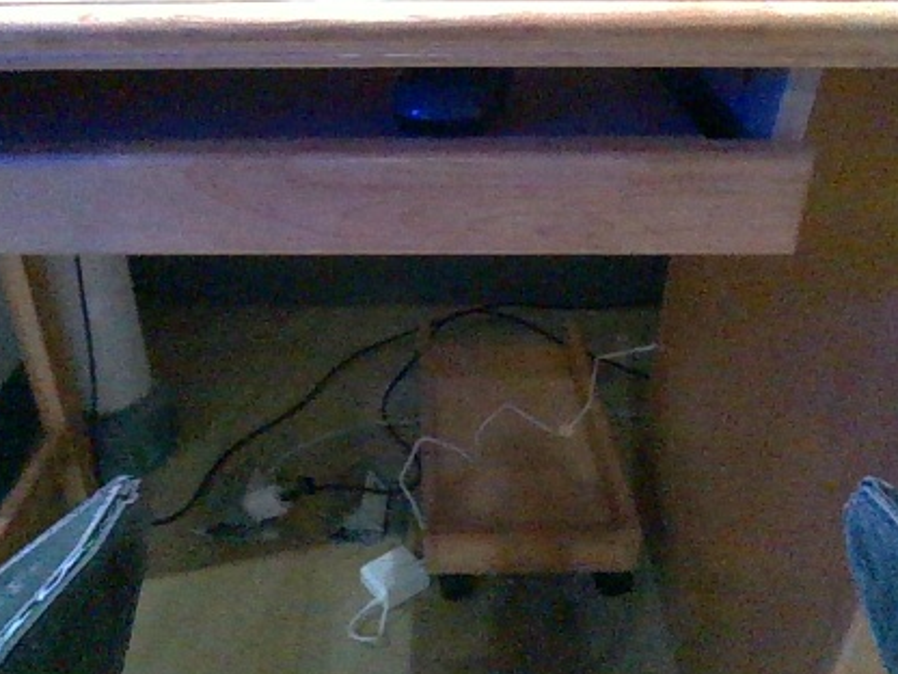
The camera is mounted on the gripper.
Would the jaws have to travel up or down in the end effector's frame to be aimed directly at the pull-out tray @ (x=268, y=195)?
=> down
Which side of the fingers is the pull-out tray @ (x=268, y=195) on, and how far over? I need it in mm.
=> 76 mm to the left
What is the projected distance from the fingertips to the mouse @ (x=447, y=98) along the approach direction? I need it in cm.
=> 30.1 cm
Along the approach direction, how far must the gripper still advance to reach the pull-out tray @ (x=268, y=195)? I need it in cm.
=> 28.0 cm
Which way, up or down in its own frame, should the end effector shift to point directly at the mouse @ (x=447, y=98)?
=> down
